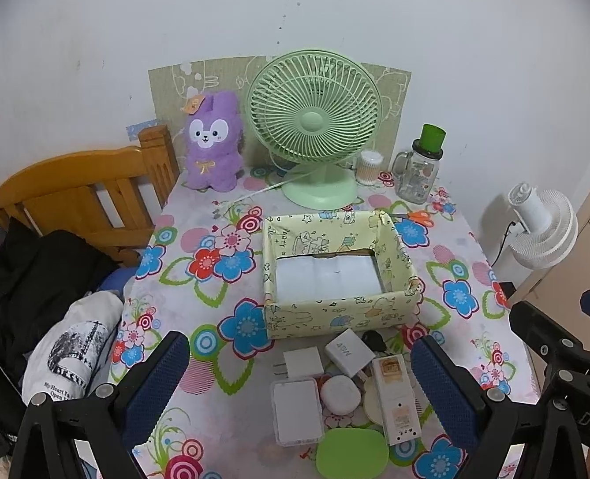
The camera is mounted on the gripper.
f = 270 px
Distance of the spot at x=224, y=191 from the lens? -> About 23.6 inches
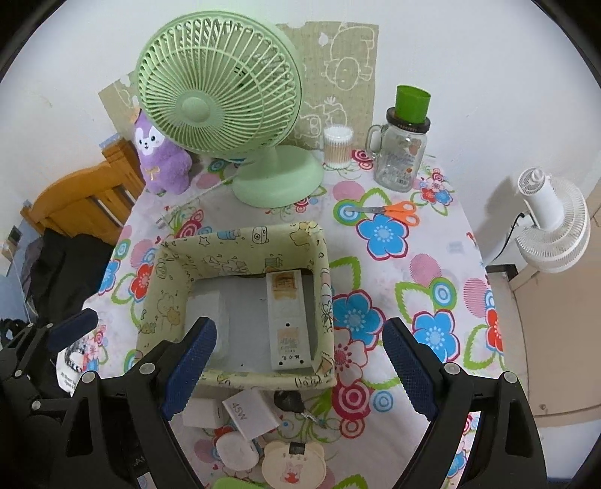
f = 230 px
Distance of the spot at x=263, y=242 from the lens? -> About 9.8 inches
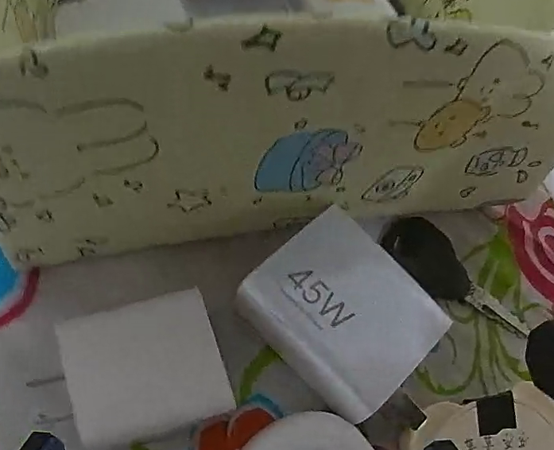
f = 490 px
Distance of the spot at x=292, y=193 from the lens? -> About 6.0 inches
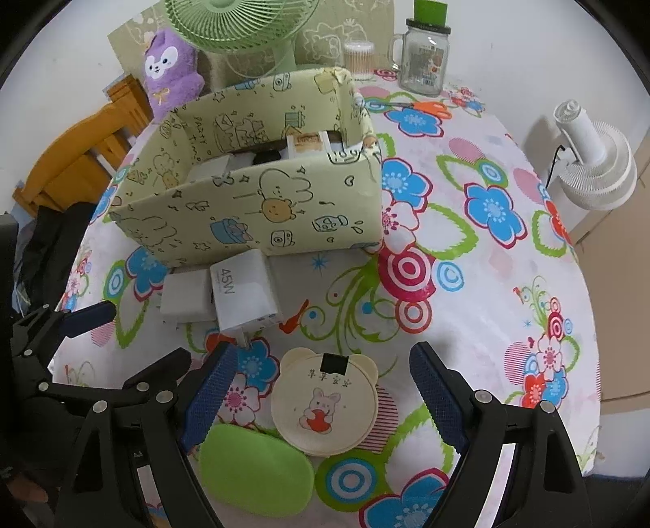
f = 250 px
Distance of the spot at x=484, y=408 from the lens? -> About 2.4 inches
